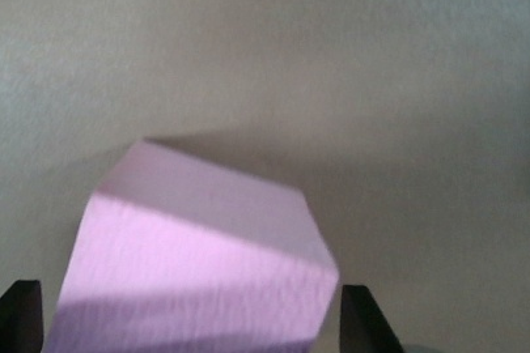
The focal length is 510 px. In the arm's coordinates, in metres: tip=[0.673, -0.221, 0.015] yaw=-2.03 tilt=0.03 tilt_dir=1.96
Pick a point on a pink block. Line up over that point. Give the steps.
Pink block: at (195, 301)
Going straight down, the gripper lands at: (192, 309)
Offset right in the picture ≈ 0.005 m
Offset up in the picture ≈ 0.025 m
Picture right, in the arm's axes = (cos(yaw), sin(yaw)) = (cos(-2.03), sin(-2.03)) = (-0.443, -0.896)
Picture up, in the arm's axes = (-sin(yaw), cos(yaw)) = (0.896, -0.443)
Move = offset right · picture right + offset up · picture up = 0.005 · (-0.443, -0.896) + 0.025 · (0.896, -0.443) = (0.020, -0.016) m
Target = tip + move = (0.673, -0.221) + (0.020, -0.016) = (0.693, -0.237) m
Length of the move = √(0.020² + (-0.016)²) = 0.026 m
Lined up to begin with (within 0.02 m)? 0.026 ≥ 0.02, so no
